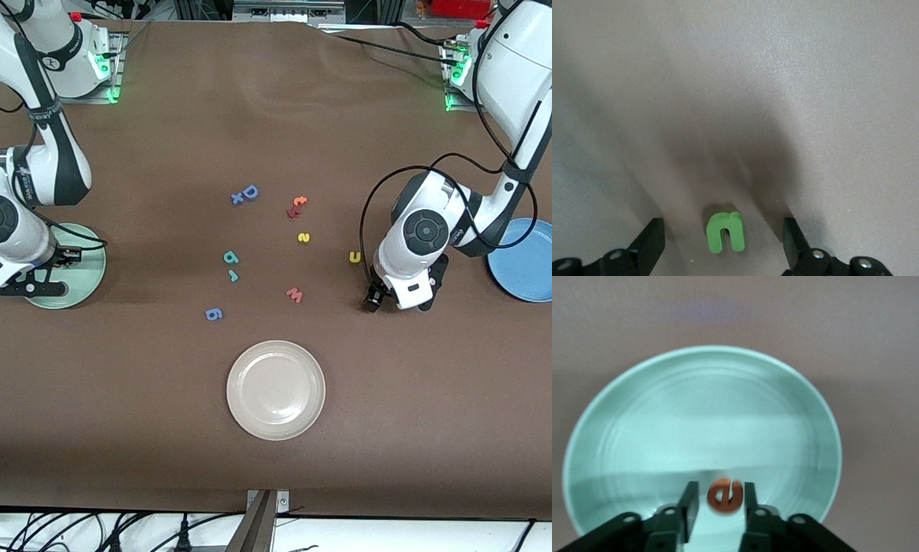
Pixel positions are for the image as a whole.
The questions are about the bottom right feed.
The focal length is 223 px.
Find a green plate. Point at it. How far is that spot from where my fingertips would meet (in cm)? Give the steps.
Where the fingertips would meet: pixel (722, 496), depth ≈ 16.4 cm
Green plate: pixel (702, 420), depth ≈ 16.4 cm
Forward = object depth - fingertip depth = 16.4 - 16.4 = 0.0 cm
Right of the fingertips ≈ -1.5 cm
Down from the fingertips ≈ -5.6 cm
Total distance = √(forward² + right² + down²) = √(0.0² + (-1.5)² + (-5.6)²) = 5.8 cm
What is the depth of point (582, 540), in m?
0.095
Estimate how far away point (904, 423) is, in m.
0.205
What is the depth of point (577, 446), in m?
0.138
